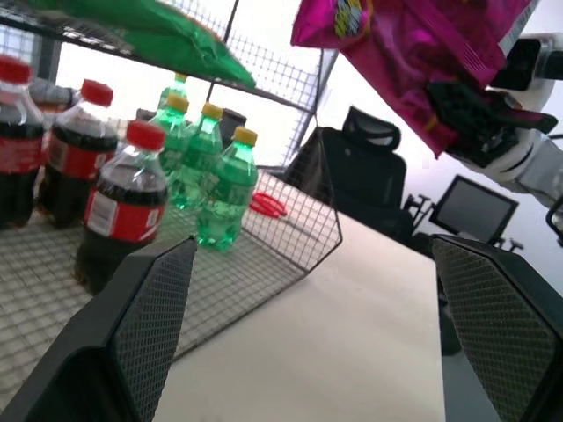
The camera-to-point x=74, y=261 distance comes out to 33.0 centimeters.
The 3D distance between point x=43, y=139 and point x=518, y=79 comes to 43.7 centimeters.
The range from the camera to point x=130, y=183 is 27.1 centimeters.
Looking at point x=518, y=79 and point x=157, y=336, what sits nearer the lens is point x=157, y=336.
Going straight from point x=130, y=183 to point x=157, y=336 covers 22.3 centimeters.
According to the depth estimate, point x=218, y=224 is 43.3 centimeters from the camera.
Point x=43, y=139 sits 30.8 centimeters from the camera.
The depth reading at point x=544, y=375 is 6.0 centimeters.
